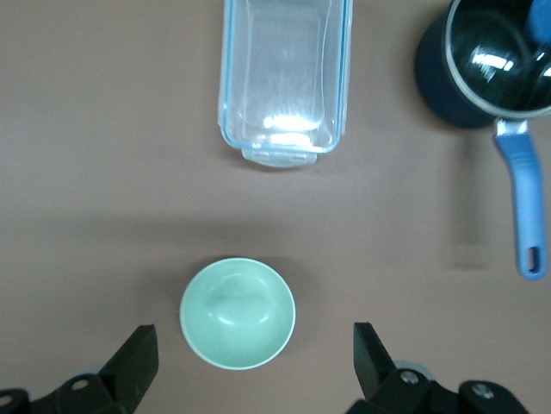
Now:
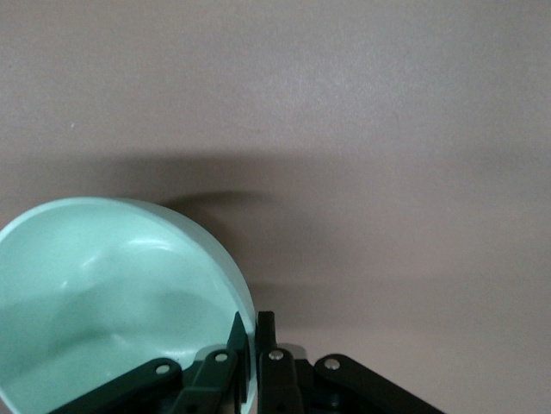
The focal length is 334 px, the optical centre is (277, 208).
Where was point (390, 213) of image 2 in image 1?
[347, 280]
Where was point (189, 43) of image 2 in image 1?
[270, 209]
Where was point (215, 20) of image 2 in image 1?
[280, 201]
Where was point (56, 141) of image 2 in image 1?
[210, 243]
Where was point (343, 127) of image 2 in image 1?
[328, 244]
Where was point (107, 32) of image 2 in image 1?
[238, 203]
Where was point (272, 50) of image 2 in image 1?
[301, 213]
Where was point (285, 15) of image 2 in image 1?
[307, 201]
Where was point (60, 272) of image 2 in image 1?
[210, 299]
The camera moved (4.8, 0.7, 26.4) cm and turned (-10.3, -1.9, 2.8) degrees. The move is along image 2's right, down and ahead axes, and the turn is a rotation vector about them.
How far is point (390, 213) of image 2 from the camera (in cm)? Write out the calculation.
Match in image 1: (347, 280)
Lens distortion: small
Corrected for the turn = (347, 280) rotated by (10.3, 1.9, -2.8) degrees = (359, 216)
Parallax in x = 359 - 390 = -31 px
Pixels from centre = 359 - 277 = 82 px
Depth = (focal length * move right - pixels from centre * move ahead) / parallax = (334 * 4.8 - 82 * 26.4) / (-31) = (1603.2 - 2164.8) / (-31) = -561.6 / (-31) = 18.1 cm
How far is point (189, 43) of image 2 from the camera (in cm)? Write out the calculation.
Match in image 1: (270, 209)
Lens distortion: small
Corrected for the turn = (270, 209) rotated by (10.3, 1.9, -2.8) degrees = (280, 148)
Parallax in y = 148 - 43 = 105 px
Pixels from centre = 148 - 208 = -60 px
Depth = (focal length * move down - pixels from centre * move ahead) / parallax = (334 * 0.7 - (-60) * 26.4) / 105 = (233.8 - (-1584)) / 105 = 1817.8 / 105 = 17.3 cm
